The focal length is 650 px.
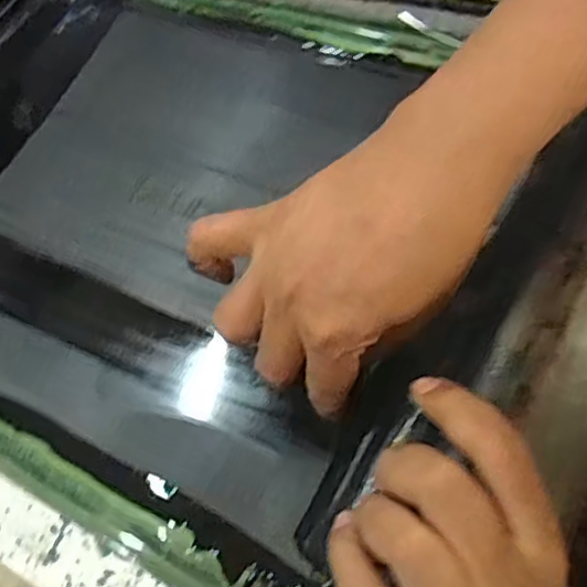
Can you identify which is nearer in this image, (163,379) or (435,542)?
(435,542)

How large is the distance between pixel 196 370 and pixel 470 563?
0.645 ft

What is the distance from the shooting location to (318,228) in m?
0.277

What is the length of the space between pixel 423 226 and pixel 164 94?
314mm

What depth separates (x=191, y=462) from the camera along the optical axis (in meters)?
0.354

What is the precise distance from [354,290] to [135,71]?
353mm

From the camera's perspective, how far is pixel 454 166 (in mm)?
262

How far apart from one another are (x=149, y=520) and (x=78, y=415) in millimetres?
79

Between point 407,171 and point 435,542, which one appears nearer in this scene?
point 435,542

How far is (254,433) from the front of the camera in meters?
0.357

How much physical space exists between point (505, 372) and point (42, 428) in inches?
10.34

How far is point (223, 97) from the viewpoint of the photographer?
49.2 cm

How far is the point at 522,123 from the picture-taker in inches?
10.30

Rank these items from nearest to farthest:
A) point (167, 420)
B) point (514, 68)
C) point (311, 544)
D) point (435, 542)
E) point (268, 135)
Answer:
point (435, 542)
point (514, 68)
point (311, 544)
point (167, 420)
point (268, 135)

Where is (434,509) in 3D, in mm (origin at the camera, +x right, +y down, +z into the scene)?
(50, 77, 235)

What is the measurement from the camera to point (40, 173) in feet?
1.553

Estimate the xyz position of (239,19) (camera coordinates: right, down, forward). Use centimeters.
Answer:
(-4.4, -22.1, 52.5)

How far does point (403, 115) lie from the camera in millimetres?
280

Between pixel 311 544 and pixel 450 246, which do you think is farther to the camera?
pixel 311 544

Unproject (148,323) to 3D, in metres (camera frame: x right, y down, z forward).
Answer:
(-0.090, 0.019, 0.399)

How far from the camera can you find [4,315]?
1.383 ft

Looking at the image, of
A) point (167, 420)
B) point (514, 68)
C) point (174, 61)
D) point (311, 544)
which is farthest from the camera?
point (174, 61)

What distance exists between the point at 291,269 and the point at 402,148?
6.8cm
